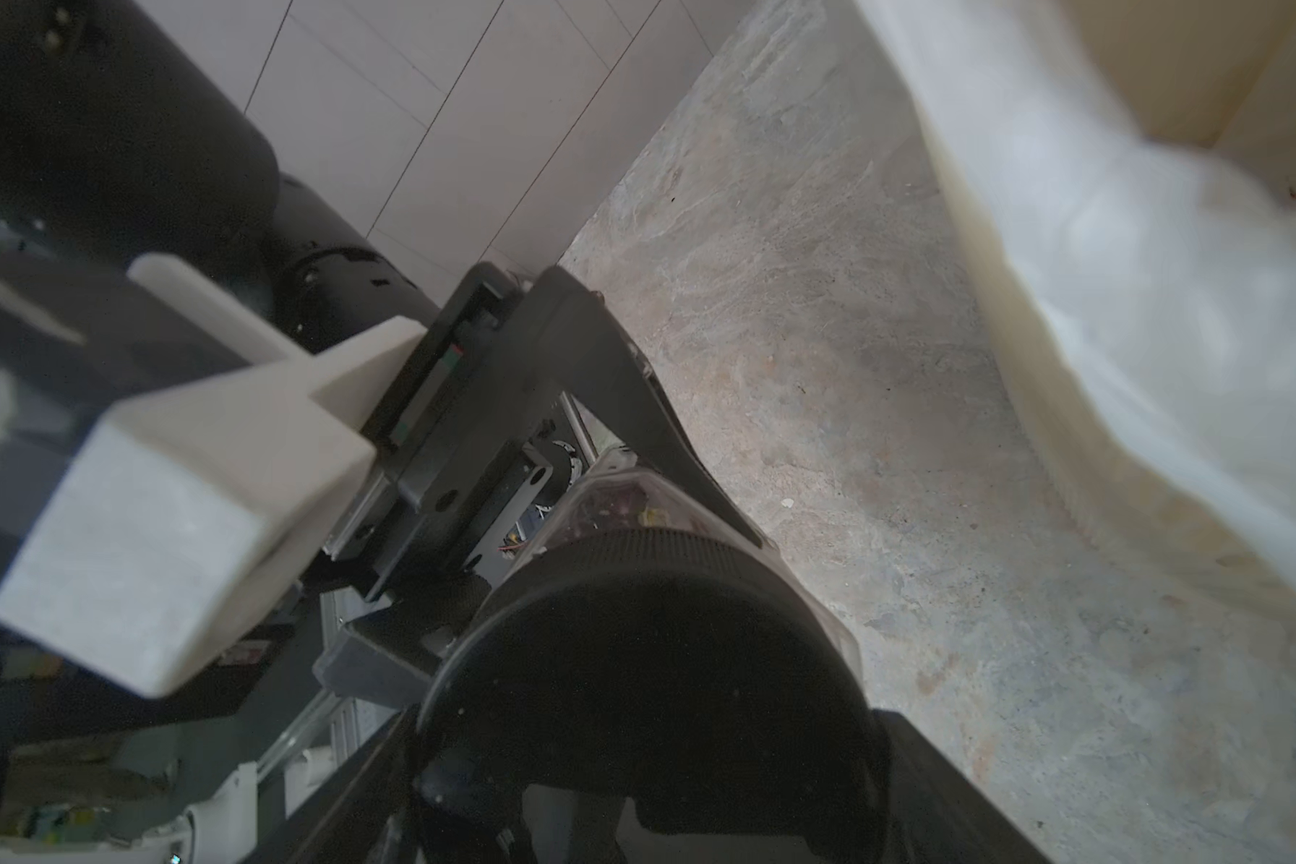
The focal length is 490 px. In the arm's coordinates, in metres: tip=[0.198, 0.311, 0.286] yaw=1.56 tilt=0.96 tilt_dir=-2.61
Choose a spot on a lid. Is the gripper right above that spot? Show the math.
Lid: pixel (648, 674)
Spot straight below the gripper: (647, 734)
Offset right in the image ≈ 0.012 m
Offset up in the image ≈ 0.012 m
Image right, in the arm's axes = (cos(yaw), sin(yaw)) = (cos(1.56), sin(1.56)) = (0.011, 1.000)
Image up, in the arm's axes = (-sin(yaw), cos(yaw)) = (-1.000, 0.011)
Move = offset right · image right + offset up · image up = 0.012 · (0.011, 1.000) + 0.012 · (-1.000, 0.011) = (-0.012, 0.012) m
New position = tip + move = (0.198, 0.311) + (-0.012, 0.012) = (0.186, 0.323) m
Distance to move = √((-0.012)² + 0.012²) = 0.017 m
Lined up (within 0.02 m)? 0.017 < 0.02, so yes
